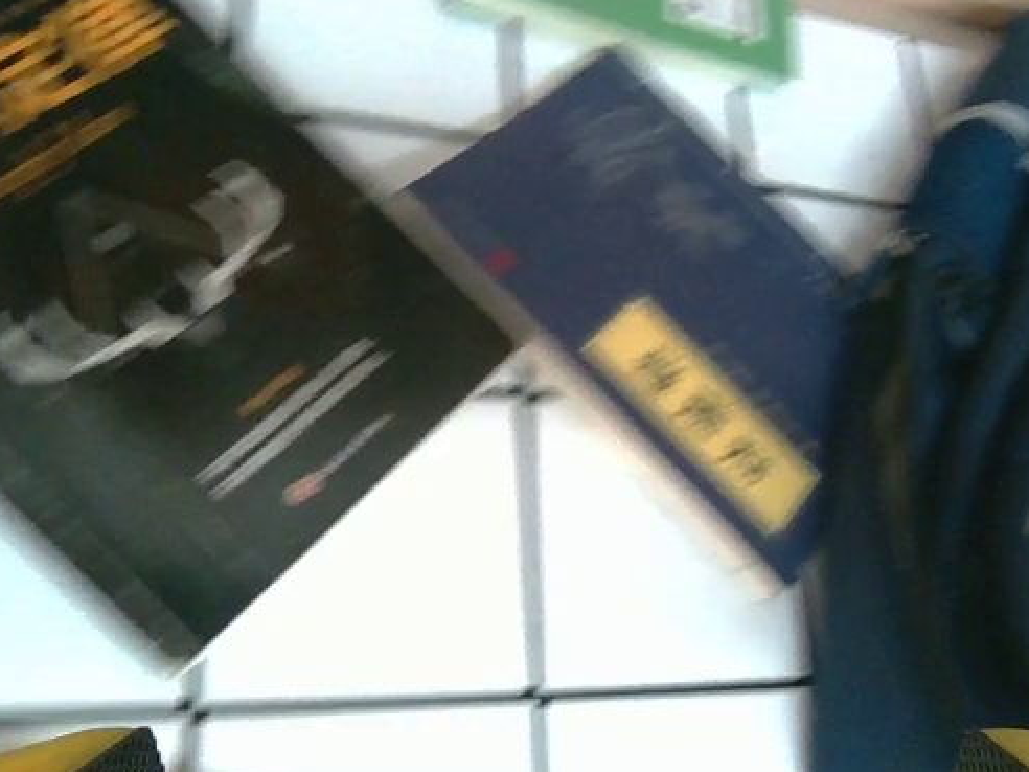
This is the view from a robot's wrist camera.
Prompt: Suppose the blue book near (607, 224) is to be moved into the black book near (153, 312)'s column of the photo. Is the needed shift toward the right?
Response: No.

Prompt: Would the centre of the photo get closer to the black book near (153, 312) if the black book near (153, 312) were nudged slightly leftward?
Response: No.

